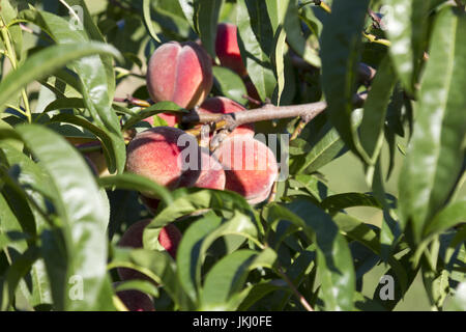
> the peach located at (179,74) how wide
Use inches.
2.4
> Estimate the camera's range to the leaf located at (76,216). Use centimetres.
47.2
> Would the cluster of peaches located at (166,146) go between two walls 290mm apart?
Yep
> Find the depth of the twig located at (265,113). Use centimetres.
73.3
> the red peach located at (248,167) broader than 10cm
Nope
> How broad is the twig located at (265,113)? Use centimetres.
1.3
